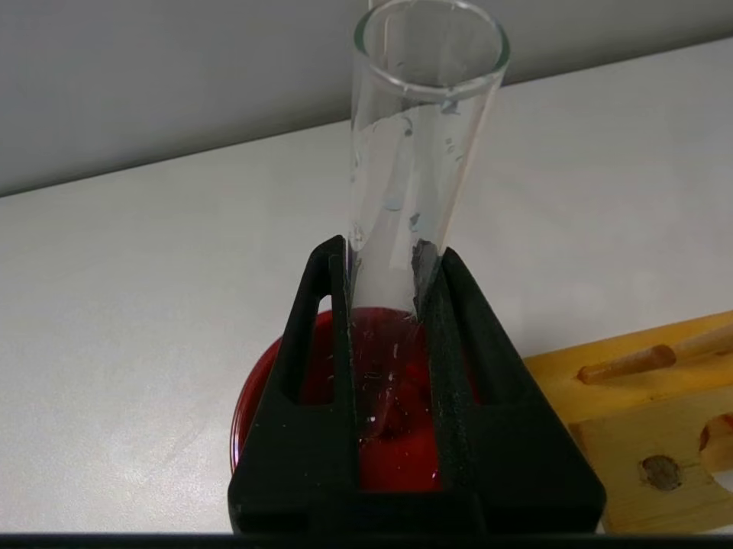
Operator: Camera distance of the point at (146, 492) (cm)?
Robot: 22.4
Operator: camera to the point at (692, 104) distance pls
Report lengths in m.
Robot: 0.282
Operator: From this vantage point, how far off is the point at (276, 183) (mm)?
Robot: 274
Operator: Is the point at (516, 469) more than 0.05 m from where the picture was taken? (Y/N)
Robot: Y.
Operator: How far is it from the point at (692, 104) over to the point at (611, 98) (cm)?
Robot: 4.3
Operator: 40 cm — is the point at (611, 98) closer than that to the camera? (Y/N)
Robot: Y.
